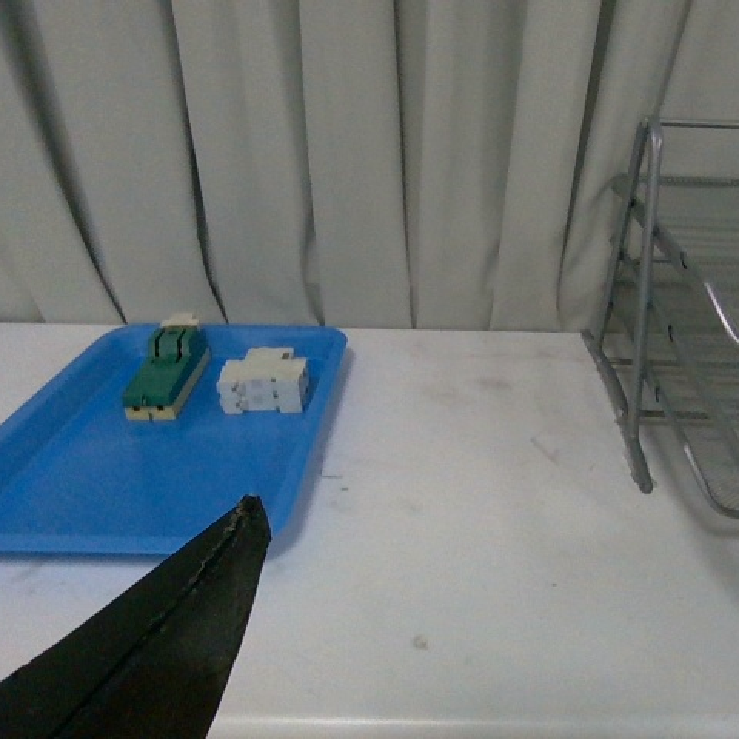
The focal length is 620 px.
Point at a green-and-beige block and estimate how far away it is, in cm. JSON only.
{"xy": [165, 374], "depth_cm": 58.6}
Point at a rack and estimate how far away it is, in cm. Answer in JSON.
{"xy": [650, 308], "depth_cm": 51.2}
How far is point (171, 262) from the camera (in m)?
0.687
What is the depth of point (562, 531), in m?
0.461
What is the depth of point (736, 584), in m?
0.421
